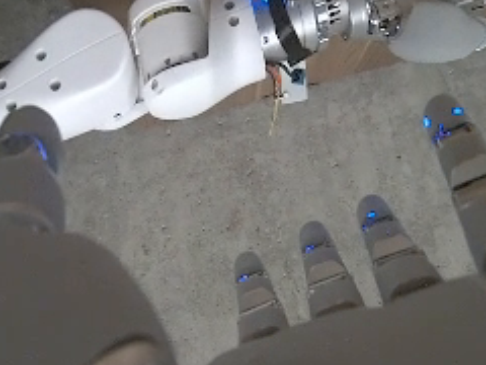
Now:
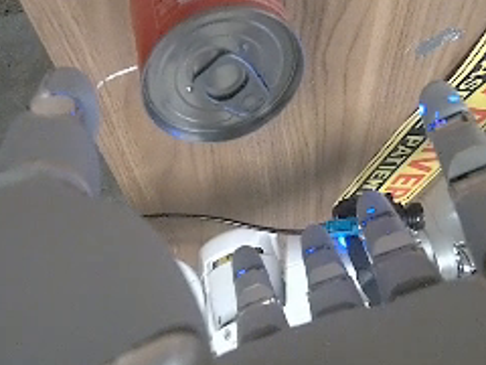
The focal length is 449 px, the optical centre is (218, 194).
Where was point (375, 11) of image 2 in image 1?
out of view
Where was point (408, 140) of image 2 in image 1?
out of view
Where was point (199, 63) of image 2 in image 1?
out of view
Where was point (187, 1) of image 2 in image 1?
out of view
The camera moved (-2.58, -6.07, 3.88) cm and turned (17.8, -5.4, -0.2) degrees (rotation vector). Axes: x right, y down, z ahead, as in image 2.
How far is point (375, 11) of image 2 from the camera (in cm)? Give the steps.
Match in image 1: out of view, so can't triangulate
Estimated depth ≈ 29.7 cm
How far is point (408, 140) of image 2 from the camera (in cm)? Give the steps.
Match in image 1: out of view, so can't triangulate
Estimated depth ≈ 43.1 cm
